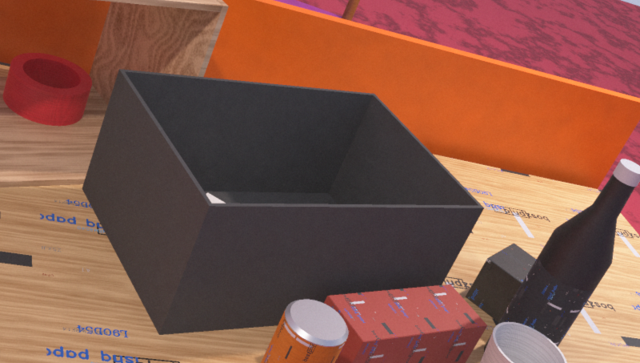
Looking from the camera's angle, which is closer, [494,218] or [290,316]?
[290,316]

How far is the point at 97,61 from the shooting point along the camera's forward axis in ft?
4.602

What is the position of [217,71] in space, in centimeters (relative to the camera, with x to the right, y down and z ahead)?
(-15.8, -16.9, 151.3)

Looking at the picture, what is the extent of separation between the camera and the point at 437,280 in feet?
4.023

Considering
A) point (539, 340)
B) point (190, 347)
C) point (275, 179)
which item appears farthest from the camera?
point (275, 179)

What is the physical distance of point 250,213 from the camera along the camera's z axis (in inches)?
38.94

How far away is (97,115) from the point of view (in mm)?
1349

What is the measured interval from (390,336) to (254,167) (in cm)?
35.6

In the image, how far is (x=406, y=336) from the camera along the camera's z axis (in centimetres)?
107.7

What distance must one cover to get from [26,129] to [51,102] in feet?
0.156

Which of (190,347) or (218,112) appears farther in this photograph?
(218,112)

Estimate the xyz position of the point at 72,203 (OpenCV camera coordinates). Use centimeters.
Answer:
(-29.6, 2.6, 117.1)

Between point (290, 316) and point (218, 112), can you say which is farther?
point (218, 112)

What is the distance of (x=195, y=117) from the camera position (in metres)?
1.217

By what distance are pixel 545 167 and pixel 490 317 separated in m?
0.562

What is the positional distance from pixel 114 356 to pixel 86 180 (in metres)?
0.288

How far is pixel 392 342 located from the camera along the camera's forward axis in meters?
1.069

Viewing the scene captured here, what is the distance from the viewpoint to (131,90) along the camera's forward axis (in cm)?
109.8

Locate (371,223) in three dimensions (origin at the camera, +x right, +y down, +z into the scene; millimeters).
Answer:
(57, 46, 1093)

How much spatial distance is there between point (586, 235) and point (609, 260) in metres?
0.045

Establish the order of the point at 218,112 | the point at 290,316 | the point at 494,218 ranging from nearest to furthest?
the point at 290,316 → the point at 218,112 → the point at 494,218

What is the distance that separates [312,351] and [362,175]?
18.51 inches

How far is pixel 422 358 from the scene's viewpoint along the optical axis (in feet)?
3.690
